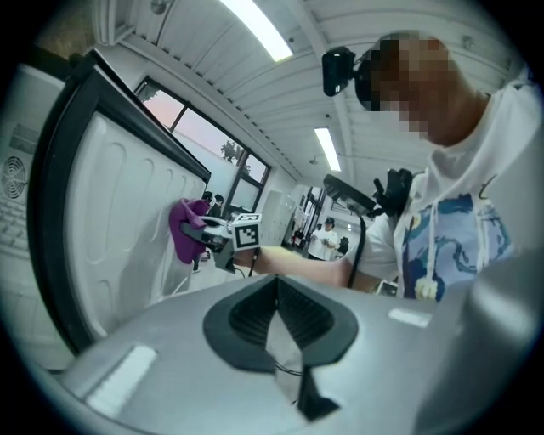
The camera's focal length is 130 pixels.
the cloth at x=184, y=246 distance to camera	26 centimetres.
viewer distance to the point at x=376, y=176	205 centimetres.
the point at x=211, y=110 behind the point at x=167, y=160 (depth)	143 centimetres.
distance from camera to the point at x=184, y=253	26 centimetres.
